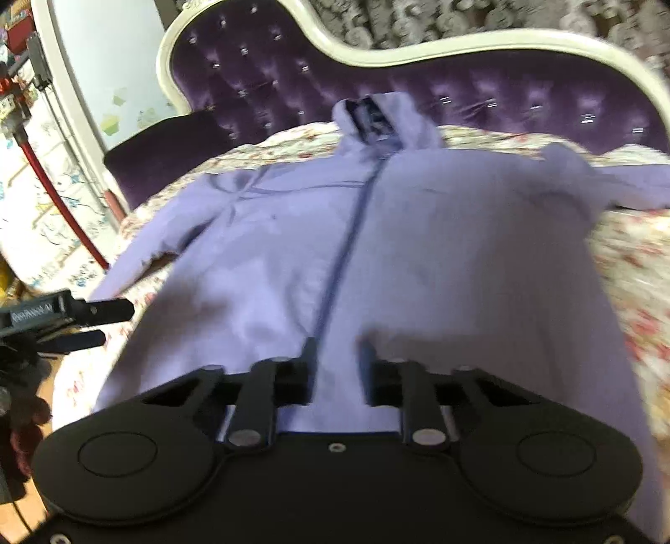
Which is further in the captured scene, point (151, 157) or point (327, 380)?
point (151, 157)

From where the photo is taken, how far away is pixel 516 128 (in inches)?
16.77

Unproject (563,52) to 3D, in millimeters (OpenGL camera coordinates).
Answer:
(361, 361, -305)

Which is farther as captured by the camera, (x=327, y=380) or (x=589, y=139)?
(x=589, y=139)

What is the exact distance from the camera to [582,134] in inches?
13.95

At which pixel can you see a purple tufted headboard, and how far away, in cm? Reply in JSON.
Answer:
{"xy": [461, 88], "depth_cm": 45.6}

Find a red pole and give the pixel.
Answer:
(55, 193)

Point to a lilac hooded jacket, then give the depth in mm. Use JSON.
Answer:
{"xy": [440, 251], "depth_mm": 229}

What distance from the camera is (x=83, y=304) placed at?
0.488ft

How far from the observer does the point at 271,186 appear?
0.37 metres

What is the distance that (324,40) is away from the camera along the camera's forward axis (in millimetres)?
579

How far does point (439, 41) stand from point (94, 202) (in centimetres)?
128.8

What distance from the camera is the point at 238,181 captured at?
0.39 m

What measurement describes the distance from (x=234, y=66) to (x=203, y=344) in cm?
75.6

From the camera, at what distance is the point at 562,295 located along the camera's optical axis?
0.17 meters

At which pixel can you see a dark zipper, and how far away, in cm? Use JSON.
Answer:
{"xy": [344, 255], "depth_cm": 25.1}

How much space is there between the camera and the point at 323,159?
1.346 feet

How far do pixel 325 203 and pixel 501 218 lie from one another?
172 millimetres

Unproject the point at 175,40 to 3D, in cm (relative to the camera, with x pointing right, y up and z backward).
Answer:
(-45.8, 65.3, -59.0)

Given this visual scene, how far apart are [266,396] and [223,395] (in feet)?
0.06

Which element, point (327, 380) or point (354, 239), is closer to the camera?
point (327, 380)
